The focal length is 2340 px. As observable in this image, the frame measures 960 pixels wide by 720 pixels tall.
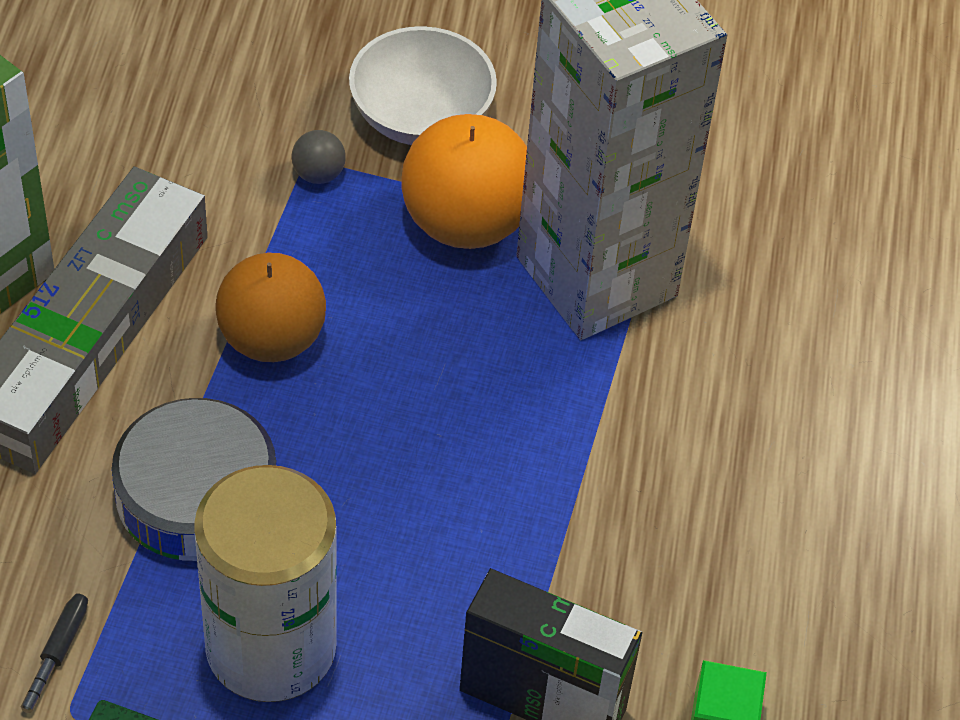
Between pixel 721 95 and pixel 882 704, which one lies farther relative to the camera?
pixel 721 95

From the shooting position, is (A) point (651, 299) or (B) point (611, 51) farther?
(A) point (651, 299)

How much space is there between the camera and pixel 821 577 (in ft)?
4.04

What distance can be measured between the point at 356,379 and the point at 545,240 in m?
0.13

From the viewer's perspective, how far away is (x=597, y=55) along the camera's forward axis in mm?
1152

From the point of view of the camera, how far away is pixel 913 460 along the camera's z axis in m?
1.28

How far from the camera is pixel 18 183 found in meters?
1.25

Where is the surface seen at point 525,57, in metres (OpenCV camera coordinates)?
(0.028, -0.186, 1.443)

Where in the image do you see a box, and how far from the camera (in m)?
(93, 310), 1.263 m

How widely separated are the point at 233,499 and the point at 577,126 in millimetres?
270

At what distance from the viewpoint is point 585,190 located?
1227mm

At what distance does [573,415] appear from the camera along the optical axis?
1.28m

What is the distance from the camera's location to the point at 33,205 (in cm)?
126.9

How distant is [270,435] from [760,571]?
0.27 metres

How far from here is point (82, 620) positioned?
1189mm

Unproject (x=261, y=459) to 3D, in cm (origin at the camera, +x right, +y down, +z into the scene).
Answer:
(-11.3, 5.2, 121.5)

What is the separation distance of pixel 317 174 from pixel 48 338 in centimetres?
19.6

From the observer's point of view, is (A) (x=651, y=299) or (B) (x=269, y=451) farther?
(A) (x=651, y=299)
